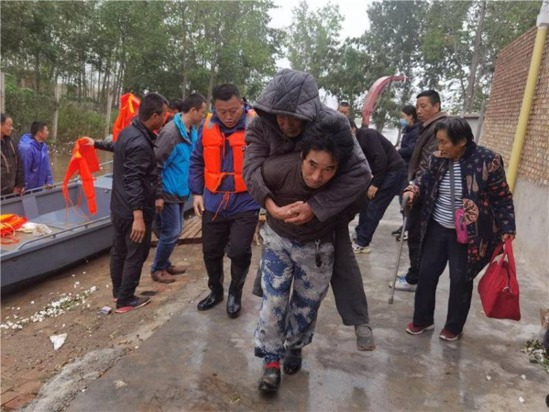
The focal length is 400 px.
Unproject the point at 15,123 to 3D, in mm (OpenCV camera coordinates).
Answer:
(-7413, -2347, 11516)

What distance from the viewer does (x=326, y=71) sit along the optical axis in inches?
1006

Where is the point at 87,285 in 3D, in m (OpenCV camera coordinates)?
(-2.39, 1.01, 5.13)

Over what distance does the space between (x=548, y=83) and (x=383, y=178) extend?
2599 mm

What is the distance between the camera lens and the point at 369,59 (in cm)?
2389

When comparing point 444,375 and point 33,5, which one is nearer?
point 444,375

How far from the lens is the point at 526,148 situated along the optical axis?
565 centimetres

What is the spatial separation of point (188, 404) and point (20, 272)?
11.2 feet

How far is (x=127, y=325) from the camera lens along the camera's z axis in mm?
3441

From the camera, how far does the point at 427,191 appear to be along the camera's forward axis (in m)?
3.02

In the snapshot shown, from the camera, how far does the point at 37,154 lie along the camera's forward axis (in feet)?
20.1

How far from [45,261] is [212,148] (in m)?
3.09

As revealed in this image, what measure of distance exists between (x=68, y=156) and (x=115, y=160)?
39.6 ft

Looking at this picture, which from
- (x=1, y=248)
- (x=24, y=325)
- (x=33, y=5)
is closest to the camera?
(x=24, y=325)

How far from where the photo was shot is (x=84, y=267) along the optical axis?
5867 mm

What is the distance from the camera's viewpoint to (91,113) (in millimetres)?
17906

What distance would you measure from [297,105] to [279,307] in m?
1.14

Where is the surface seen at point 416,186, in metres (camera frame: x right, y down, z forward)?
(1.12, -0.15, 3.15)

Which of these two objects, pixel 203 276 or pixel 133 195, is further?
pixel 203 276

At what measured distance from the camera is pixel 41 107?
1295 cm

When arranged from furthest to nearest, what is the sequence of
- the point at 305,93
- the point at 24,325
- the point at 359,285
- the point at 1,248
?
the point at 1,248 > the point at 24,325 > the point at 359,285 > the point at 305,93

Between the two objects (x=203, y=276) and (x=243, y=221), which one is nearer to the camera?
(x=243, y=221)

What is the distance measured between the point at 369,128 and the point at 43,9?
1209 centimetres
